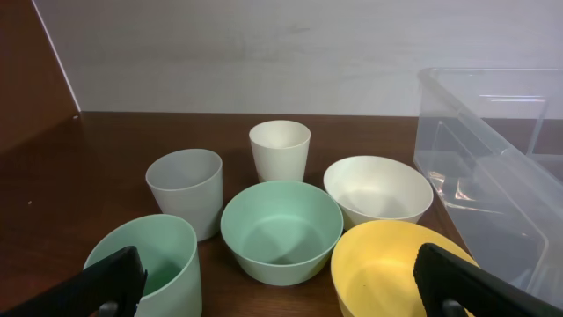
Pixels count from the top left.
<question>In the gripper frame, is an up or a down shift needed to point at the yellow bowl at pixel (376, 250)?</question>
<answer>Down.</answer>
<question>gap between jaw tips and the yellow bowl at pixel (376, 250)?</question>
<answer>21.2 cm.</answer>
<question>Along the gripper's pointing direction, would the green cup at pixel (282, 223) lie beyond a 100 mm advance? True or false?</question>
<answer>True.</answer>
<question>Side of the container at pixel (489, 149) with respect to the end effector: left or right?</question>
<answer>Right.</answer>
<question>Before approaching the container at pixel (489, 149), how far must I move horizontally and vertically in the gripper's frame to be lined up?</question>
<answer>17.0 cm right / 2.2 cm down.</answer>
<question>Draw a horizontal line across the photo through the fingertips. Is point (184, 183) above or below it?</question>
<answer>Above.</answer>
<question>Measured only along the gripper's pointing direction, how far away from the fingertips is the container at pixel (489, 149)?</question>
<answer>14.2 cm.</answer>
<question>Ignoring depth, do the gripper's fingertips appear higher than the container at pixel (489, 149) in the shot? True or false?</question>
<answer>False.</answer>
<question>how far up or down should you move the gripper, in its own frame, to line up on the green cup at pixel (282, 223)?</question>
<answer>14.1 cm down.</answer>
